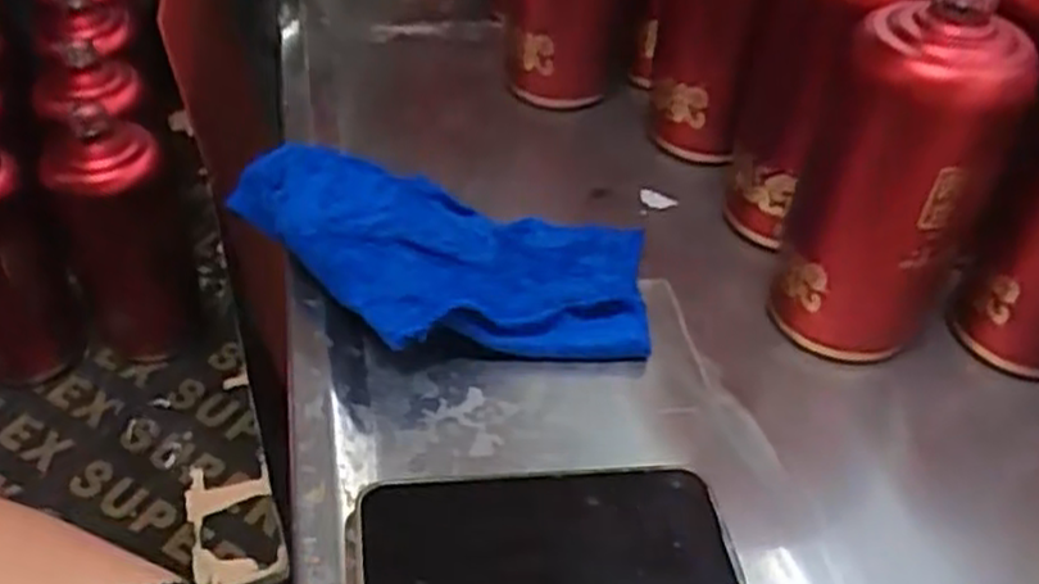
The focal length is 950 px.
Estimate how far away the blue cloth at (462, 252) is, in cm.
50.4
